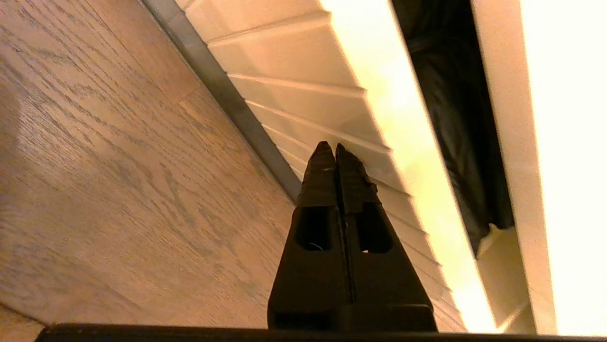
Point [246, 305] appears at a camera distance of 24 in.
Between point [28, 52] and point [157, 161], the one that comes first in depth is point [28, 52].
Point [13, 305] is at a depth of 16 in.
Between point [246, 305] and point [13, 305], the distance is 14 in.
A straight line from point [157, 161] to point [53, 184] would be 5 in long.
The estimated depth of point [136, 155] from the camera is 17 in.
